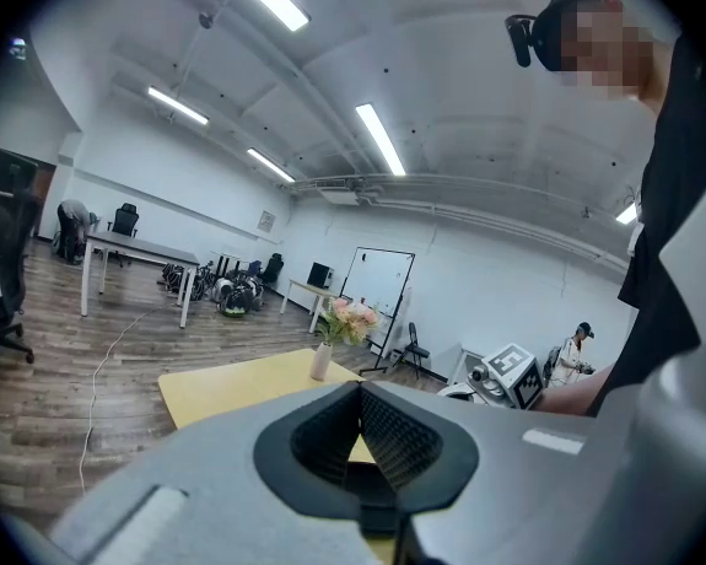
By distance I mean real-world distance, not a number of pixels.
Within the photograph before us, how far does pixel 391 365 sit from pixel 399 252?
1873 mm

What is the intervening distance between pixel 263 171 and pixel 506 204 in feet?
19.323

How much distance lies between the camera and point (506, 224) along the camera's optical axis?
231.0 cm

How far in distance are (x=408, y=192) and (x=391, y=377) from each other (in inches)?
146.37

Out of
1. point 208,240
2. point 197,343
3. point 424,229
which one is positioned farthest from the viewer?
point 208,240

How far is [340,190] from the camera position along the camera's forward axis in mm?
3989

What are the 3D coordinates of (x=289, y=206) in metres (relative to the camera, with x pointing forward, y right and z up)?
(5.778, -2.114, 2.519)

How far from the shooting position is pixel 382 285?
271.6 centimetres

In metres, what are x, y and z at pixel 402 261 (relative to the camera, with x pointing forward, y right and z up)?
(2.572, 0.696, 0.310)

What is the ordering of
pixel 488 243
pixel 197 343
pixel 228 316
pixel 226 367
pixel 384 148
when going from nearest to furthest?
pixel 226 367
pixel 197 343
pixel 384 148
pixel 228 316
pixel 488 243

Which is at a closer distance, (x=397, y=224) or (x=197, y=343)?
(x=197, y=343)

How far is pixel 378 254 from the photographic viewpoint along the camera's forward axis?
2.938 m

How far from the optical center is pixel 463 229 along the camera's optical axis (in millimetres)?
3180

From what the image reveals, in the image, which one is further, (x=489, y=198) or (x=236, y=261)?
(x=236, y=261)

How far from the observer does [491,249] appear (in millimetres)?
2848

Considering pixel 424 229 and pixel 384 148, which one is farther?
pixel 424 229

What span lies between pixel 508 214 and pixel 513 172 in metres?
0.768

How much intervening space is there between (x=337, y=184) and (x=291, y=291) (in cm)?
308.4

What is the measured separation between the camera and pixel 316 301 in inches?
181.31

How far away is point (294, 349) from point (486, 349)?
10.049 ft

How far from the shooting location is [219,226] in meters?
4.205

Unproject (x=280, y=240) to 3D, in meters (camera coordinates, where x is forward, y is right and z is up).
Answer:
(5.876, -2.399, 1.419)

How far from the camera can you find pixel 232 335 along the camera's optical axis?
2.085 meters
